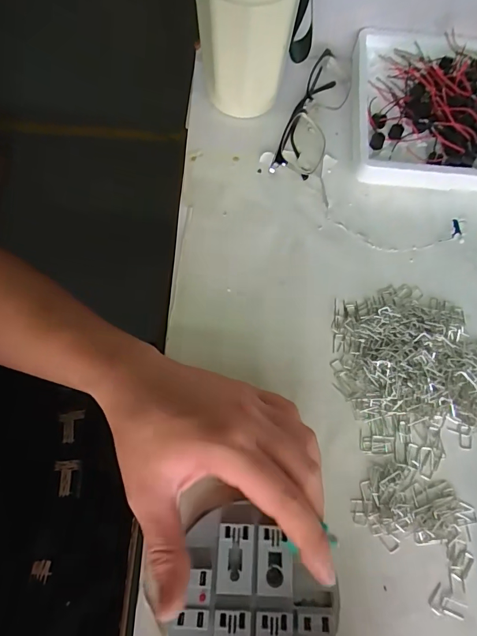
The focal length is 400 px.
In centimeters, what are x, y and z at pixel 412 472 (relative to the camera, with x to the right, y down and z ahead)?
(12.1, 10.8, 28.2)

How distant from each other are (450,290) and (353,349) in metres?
0.10

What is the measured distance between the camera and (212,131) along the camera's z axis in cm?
37.0

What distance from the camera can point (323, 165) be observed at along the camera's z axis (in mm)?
366

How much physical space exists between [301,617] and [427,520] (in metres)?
0.10

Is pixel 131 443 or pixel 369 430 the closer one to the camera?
pixel 131 443

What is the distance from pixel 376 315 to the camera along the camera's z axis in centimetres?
31.8

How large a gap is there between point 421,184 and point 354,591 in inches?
12.47

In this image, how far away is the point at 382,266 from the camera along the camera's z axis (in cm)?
33.9

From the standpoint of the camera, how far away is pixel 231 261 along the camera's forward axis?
332 millimetres

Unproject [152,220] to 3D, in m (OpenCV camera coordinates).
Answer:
(-0.254, -0.286, 1.189)

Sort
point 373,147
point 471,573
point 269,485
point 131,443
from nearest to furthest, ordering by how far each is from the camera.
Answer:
point 269,485 → point 131,443 → point 471,573 → point 373,147

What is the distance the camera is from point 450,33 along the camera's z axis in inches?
15.14

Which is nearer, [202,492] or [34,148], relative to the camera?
[202,492]

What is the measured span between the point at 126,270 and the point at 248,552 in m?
1.13

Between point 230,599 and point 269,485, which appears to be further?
point 230,599

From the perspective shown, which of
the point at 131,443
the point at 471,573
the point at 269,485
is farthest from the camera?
the point at 471,573

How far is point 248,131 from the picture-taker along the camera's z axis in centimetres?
37.8

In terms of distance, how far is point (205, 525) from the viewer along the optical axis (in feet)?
0.83

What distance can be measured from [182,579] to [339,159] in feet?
1.14

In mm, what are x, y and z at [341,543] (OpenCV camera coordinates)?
(67, 148, 266)

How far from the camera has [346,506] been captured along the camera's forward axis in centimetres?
27.4

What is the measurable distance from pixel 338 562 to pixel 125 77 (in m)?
1.19
